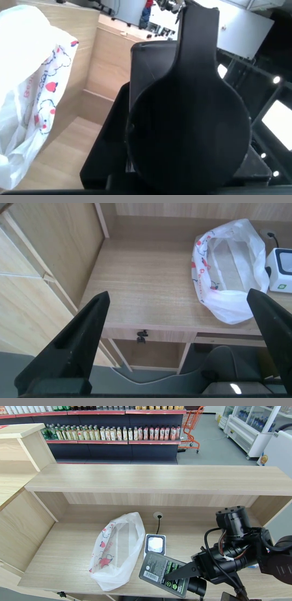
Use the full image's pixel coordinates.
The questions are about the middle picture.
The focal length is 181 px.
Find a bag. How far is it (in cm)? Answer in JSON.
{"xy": [226, 268], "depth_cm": 54.4}
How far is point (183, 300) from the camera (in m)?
0.480
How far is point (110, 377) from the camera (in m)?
1.041
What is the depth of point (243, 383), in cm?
100.8
